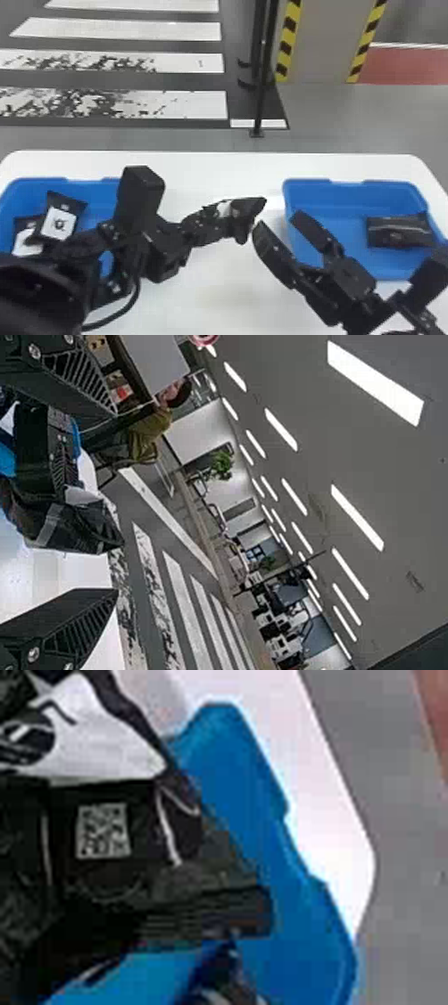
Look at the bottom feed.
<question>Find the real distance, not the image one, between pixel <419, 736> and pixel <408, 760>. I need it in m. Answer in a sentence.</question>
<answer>A straight line from pixel <419, 736> to pixel <408, 760> would be 0.15 m long.</answer>
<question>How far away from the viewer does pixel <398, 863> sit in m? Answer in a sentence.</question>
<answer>Along the camera's viewing axis, pixel <398, 863> is 3.17 m out.</answer>
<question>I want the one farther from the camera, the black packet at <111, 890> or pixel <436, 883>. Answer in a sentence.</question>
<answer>Between the black packet at <111, 890> and pixel <436, 883>, the more distant from the lens is pixel <436, 883>.</answer>
